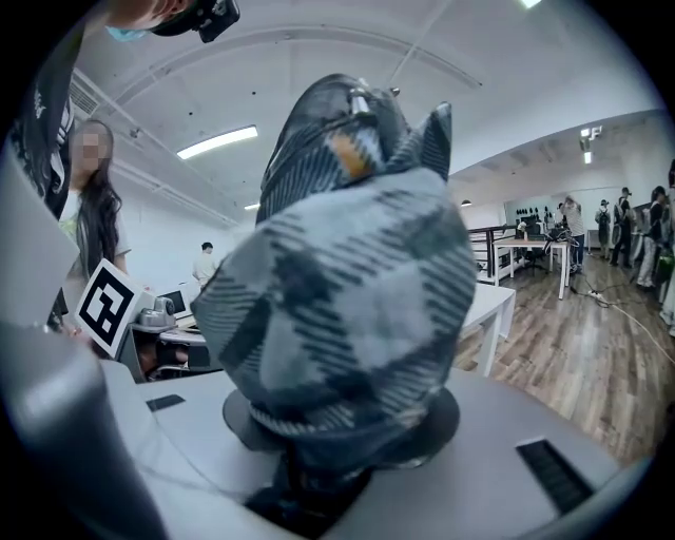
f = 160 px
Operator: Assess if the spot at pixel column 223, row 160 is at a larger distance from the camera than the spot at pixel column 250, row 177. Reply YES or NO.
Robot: NO.
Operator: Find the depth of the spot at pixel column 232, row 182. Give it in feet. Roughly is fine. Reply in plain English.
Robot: It's about 14 feet away.
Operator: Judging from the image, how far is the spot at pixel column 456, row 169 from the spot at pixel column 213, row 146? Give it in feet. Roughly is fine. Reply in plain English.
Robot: My estimate is 15 feet.
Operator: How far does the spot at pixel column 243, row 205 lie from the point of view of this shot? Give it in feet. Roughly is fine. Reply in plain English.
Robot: Somewhere near 20 feet.
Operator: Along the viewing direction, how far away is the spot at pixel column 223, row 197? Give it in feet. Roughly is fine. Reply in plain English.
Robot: 15 feet.
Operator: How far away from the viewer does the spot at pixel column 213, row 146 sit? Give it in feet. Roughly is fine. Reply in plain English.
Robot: Looks like 6 feet.
